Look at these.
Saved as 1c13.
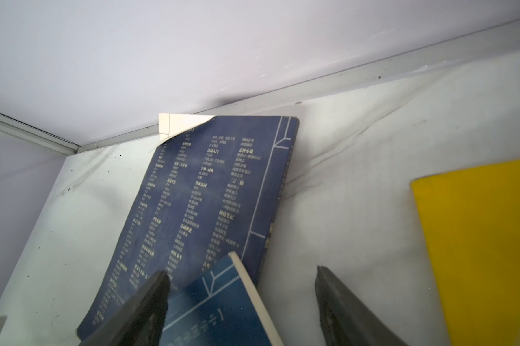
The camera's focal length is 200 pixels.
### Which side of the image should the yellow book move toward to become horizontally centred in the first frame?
Left

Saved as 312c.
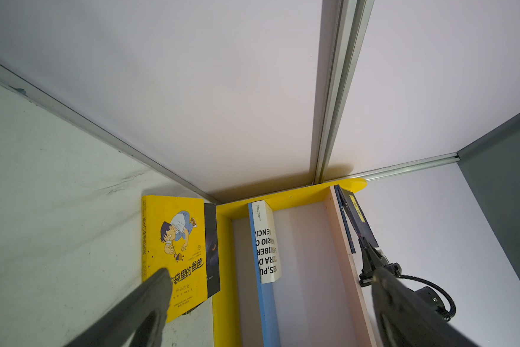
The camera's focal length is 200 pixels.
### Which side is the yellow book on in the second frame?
Left

